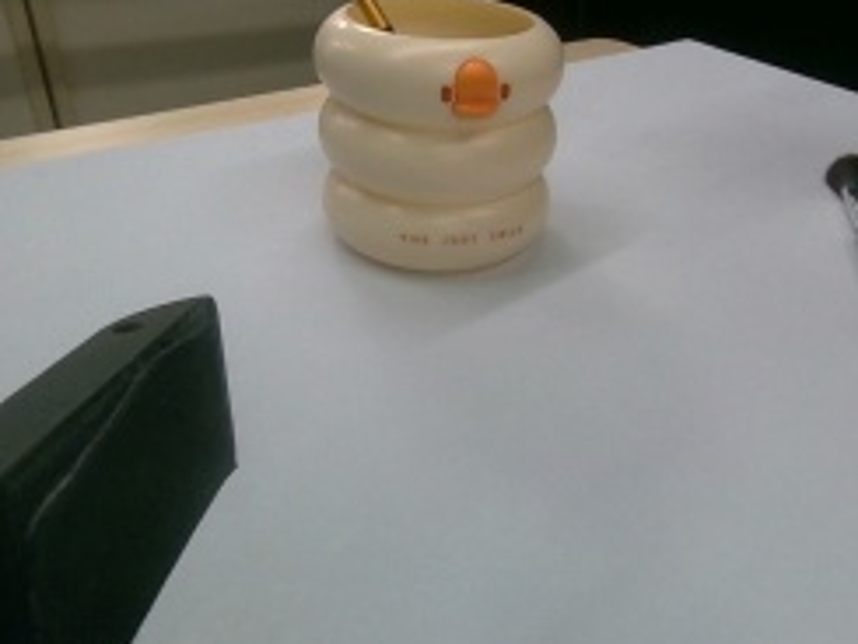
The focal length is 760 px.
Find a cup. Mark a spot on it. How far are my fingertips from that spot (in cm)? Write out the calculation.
Where the fingertips would meet: at (582, 317), depth ≈ 11.2 cm
Cup: at (443, 85), depth ≈ 27.5 cm
Forward = object depth - fingertip depth = 27.5 - 11.2 = 16.3 cm
Right of the fingertips ≈ -3.5 cm
Down from the fingertips ≈ -7.4 cm
Distance = √(forward² + right² + down²) = √(16.3² + (-3.5)² + (-7.4)²) = 18.2 cm
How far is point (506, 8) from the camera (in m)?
0.332
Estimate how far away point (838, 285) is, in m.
0.341
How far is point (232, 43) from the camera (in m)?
1.555
